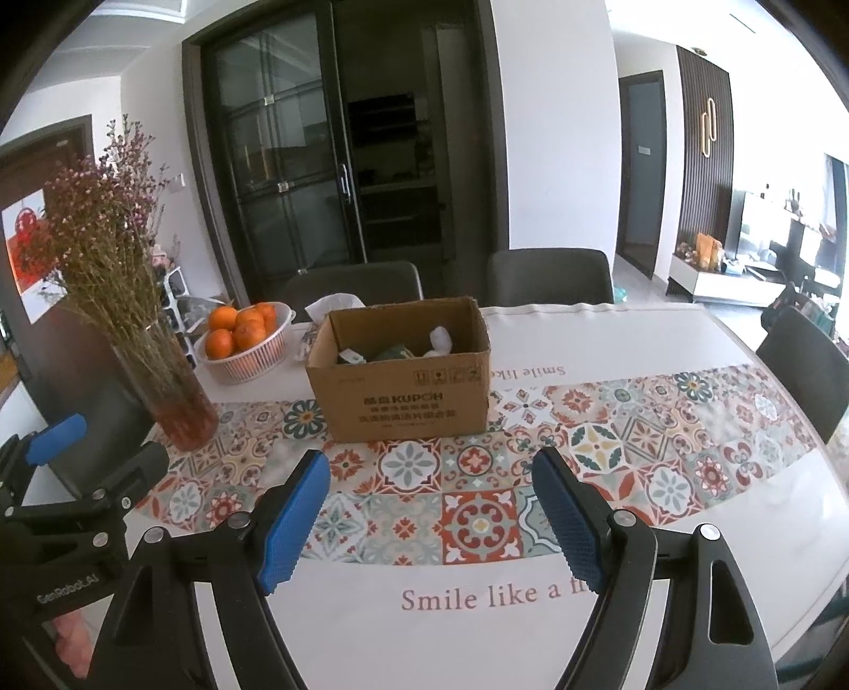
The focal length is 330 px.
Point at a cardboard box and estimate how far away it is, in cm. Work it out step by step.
Position in the image: (434, 396)
Edge pixels: (309, 377), (489, 364)
Size in pixels = √((489 − 309)² + (377 − 364)²) = 180 px
Physical size ≈ 22.9 cm
Depth = focal length × physical size ÷ size in pixels = 330 × 22.9 ÷ 180 = 42.0 cm
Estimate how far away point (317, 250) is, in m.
1.628
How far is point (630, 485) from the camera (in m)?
0.364
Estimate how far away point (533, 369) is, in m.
0.585
